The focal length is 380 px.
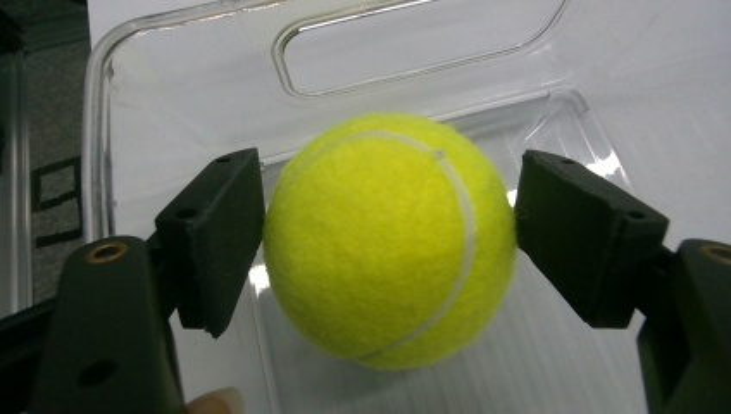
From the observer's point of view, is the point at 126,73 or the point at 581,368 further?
the point at 126,73

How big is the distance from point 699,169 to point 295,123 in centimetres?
16.1

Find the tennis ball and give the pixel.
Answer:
[392, 242]

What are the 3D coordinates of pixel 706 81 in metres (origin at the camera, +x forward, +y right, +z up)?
(0.156, 0.143, 0.053)

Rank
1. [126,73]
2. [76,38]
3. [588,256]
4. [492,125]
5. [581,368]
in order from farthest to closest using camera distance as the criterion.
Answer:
1. [76,38]
2. [126,73]
3. [492,125]
4. [581,368]
5. [588,256]

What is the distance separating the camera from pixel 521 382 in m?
0.12

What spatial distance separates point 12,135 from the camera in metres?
0.97

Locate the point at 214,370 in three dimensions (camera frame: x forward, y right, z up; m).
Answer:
(0.127, -0.051, -0.055)

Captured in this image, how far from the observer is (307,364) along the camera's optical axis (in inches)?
4.97

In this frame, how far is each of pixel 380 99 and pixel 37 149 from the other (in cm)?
116.3

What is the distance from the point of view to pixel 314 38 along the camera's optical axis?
17.1 cm

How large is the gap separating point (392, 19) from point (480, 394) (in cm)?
15.6

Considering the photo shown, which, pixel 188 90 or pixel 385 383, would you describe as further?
pixel 188 90

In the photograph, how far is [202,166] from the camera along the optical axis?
156 millimetres

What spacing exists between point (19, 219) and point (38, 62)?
1.493ft

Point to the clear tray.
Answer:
[174,78]

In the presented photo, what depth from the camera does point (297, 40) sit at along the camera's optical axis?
17.1 centimetres

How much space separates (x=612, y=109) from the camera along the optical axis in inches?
5.97

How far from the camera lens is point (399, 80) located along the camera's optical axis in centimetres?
15.9
